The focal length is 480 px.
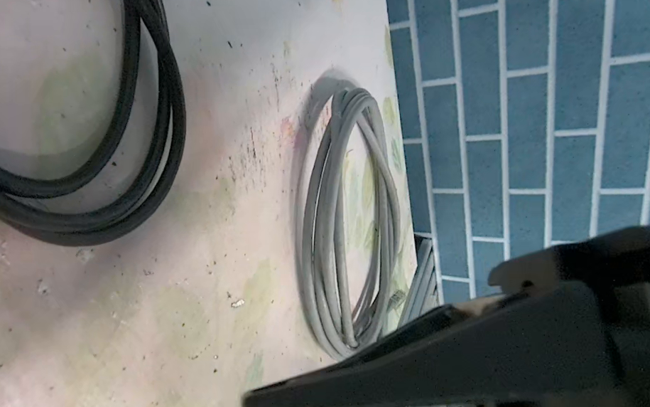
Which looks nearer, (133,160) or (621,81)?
(133,160)

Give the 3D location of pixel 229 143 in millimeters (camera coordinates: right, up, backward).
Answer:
(-49, 26, -230)

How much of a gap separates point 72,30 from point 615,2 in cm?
47.4

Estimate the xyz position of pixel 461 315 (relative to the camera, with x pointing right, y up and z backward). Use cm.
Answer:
(3.3, -2.7, -12.8)

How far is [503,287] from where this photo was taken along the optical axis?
15.6 centimetres

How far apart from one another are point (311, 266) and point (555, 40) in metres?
0.345

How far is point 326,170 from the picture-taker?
0.994 feet

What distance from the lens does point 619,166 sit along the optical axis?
53.6 centimetres

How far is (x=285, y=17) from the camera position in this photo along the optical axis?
284 mm

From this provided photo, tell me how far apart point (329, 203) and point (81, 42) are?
0.183 m

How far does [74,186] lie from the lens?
0.455ft

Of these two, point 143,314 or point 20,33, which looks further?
point 143,314

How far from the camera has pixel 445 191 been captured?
61.3 cm

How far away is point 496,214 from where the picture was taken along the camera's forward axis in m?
0.605

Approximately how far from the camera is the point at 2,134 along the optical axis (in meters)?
0.125

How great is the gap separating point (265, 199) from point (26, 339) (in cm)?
14.9

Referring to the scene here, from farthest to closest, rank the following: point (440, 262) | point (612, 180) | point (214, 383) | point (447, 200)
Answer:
1. point (440, 262)
2. point (447, 200)
3. point (612, 180)
4. point (214, 383)

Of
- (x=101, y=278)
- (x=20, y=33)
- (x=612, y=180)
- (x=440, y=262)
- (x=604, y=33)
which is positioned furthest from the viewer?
(x=440, y=262)

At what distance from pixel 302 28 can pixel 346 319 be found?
0.183 metres

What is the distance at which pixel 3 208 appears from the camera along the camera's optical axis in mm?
115

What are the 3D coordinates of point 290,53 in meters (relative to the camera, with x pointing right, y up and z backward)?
(-0.023, 0.083, -0.291)
